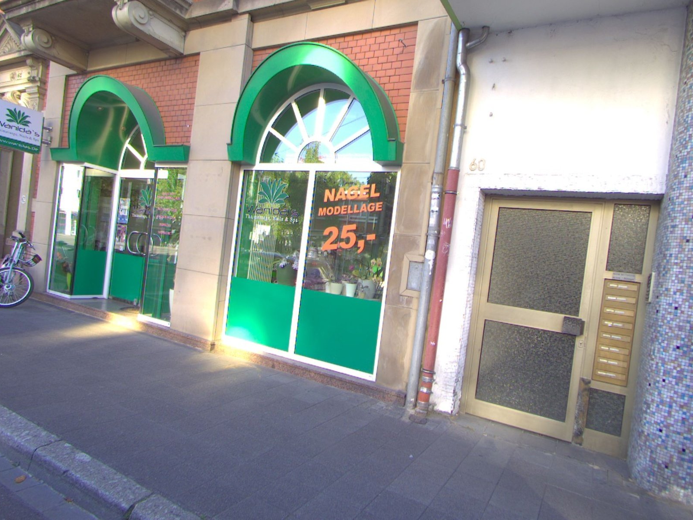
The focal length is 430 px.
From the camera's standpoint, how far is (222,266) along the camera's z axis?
223 inches

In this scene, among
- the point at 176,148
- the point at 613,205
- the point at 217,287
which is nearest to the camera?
the point at 613,205

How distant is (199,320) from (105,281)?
3250 millimetres

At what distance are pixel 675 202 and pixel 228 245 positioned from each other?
4.79 meters

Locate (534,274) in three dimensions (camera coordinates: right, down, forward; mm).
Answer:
(1834, 142, 4099)

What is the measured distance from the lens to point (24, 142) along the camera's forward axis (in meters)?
7.60

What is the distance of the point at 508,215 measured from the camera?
427 cm

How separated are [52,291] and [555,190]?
8.29m

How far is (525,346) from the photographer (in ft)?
13.4

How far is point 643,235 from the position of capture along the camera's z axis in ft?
12.1

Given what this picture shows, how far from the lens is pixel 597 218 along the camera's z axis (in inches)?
151

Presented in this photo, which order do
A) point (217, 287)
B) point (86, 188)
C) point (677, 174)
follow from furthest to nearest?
point (86, 188) > point (217, 287) > point (677, 174)

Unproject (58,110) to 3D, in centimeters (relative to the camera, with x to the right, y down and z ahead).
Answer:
(-510, -255, 788)

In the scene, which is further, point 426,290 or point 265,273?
point 265,273

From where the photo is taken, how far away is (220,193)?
5.71m

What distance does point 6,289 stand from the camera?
7.03m

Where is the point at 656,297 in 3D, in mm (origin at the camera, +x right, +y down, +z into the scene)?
(2483, 290, 3315)

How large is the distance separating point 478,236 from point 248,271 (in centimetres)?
321

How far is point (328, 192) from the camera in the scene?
504cm

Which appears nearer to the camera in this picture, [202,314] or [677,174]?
[677,174]

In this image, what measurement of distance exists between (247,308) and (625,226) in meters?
4.28

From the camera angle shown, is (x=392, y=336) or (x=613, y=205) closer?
(x=613, y=205)

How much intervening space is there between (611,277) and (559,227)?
0.63 m
